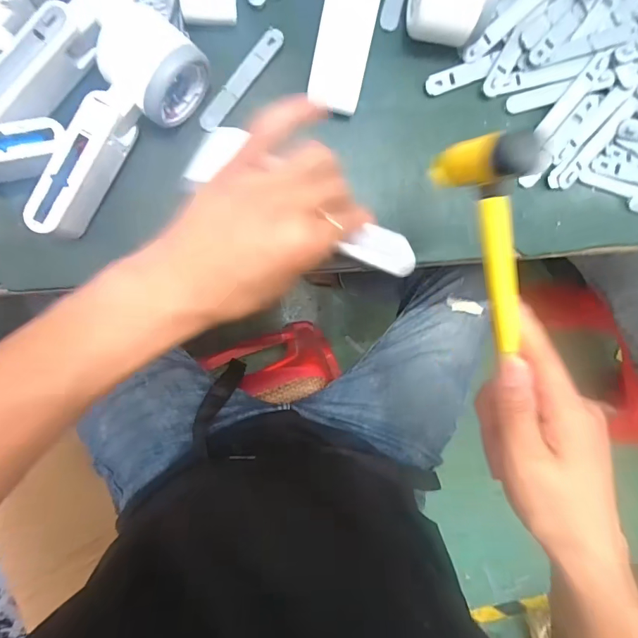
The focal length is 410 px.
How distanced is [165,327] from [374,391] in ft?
1.153

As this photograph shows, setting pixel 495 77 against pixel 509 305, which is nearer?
pixel 509 305

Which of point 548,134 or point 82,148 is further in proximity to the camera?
point 548,134

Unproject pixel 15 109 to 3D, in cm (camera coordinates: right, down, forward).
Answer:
(-20.2, -13.9, 27.0)

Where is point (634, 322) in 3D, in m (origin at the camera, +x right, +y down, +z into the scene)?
(0.485, 0.006, 0.624)

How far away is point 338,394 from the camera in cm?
53.4

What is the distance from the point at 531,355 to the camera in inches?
9.70

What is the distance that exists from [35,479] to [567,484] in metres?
0.586

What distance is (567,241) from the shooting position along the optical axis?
1.185 ft

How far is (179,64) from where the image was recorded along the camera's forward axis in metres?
0.269

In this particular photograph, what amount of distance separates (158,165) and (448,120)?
0.247 m

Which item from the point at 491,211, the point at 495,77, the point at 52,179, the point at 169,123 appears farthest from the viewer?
the point at 495,77

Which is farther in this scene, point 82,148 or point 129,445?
point 129,445

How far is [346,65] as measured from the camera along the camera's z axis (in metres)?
0.311

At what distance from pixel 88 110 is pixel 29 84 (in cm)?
4.6

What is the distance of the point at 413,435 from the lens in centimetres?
51.8

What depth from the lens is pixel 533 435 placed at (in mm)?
240

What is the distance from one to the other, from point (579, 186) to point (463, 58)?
14.9cm

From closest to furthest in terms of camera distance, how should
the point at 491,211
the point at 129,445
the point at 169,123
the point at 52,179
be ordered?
the point at 491,211 → the point at 52,179 → the point at 169,123 → the point at 129,445

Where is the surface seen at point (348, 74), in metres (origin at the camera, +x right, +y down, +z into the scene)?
(0.023, -0.188, 0.314)

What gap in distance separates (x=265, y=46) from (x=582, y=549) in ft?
1.335

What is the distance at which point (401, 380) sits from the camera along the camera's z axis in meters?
0.543

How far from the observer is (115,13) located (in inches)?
10.69
